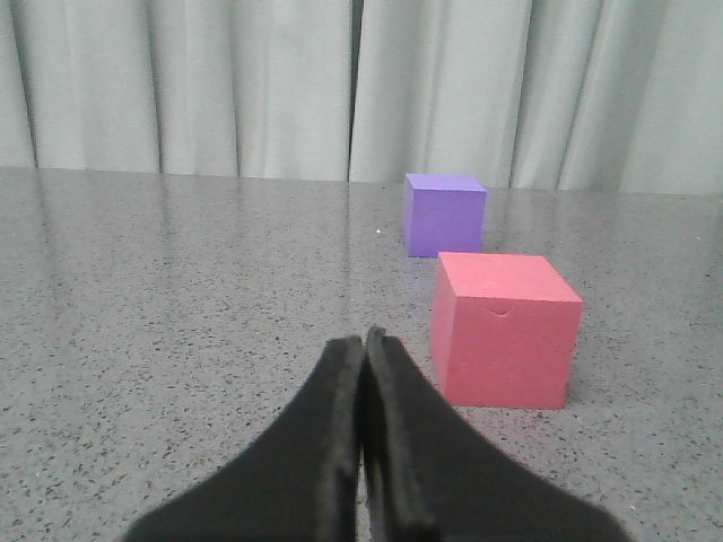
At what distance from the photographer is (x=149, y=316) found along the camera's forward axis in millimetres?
352

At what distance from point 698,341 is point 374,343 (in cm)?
32.0

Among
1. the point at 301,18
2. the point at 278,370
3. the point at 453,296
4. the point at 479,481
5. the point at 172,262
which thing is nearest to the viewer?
the point at 479,481

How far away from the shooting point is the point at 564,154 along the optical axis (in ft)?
2.396

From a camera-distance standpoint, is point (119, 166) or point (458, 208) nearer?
point (458, 208)

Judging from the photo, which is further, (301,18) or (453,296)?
(301,18)

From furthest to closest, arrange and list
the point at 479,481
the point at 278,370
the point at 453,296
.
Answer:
the point at 278,370 → the point at 453,296 → the point at 479,481

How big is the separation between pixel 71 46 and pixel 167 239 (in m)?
0.319

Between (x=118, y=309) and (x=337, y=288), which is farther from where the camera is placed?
(x=337, y=288)

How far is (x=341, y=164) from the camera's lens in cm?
71.9

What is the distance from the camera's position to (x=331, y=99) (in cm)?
68.8

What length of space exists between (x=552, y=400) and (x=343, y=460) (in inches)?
9.02

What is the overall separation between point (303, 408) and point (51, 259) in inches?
16.38

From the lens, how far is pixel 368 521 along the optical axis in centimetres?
20.9

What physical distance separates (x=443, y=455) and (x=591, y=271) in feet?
1.401

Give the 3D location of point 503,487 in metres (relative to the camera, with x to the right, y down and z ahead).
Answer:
(0.017, 0.029, 0.066)

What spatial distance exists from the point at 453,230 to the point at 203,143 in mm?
380

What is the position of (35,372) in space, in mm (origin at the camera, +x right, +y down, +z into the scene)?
(-169, 65, 289)

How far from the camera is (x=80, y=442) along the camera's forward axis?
0.792ft

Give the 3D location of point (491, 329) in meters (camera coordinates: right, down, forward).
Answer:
(0.061, 0.039, 0.263)

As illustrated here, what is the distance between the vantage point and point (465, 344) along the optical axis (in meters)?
0.267

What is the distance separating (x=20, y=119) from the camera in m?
0.680

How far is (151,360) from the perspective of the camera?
30.3 centimetres
